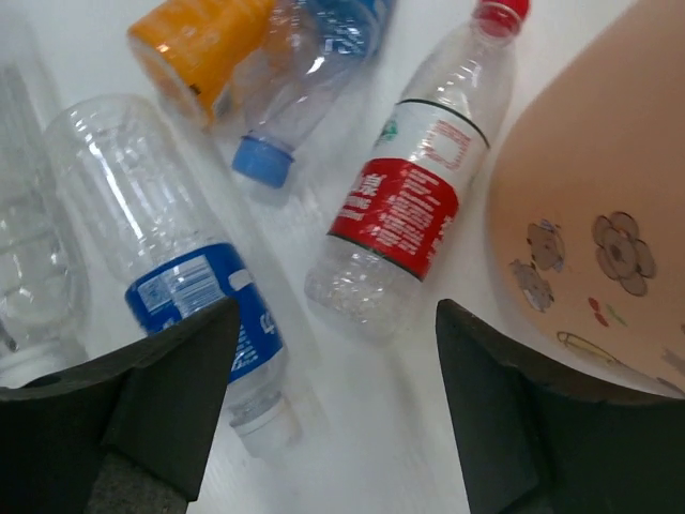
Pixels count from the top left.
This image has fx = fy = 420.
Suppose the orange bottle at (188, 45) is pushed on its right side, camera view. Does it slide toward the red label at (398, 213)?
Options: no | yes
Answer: no
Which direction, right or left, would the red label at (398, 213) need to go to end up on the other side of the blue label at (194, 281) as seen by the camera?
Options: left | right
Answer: left
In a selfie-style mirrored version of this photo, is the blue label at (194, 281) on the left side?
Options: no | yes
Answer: no
